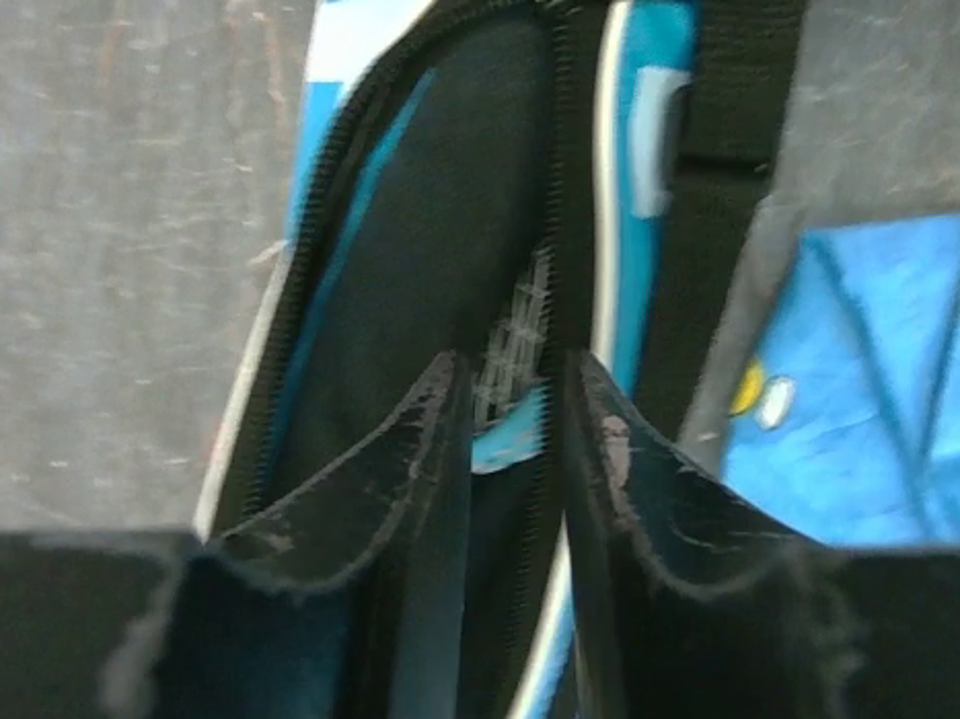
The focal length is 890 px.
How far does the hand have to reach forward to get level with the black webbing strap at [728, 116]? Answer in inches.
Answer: 1.6 inches.
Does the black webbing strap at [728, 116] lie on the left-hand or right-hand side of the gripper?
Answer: Right.
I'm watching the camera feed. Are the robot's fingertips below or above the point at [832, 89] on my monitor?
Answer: Below.
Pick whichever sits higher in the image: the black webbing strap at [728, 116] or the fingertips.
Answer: The black webbing strap at [728, 116].
